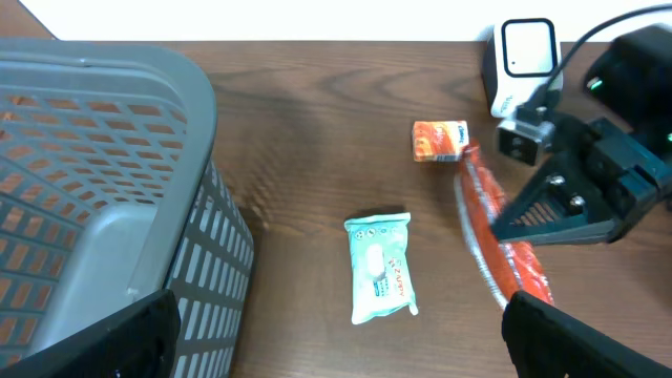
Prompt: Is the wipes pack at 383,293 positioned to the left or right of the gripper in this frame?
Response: right

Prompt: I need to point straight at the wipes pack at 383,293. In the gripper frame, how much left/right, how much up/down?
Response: 5.3 centimetres right, 20.7 centimetres down

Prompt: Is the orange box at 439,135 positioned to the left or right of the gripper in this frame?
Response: right

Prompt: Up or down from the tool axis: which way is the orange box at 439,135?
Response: down

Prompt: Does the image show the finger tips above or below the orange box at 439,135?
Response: below

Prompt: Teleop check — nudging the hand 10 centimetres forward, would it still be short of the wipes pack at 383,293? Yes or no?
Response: yes

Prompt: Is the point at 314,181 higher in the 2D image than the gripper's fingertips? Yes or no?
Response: yes

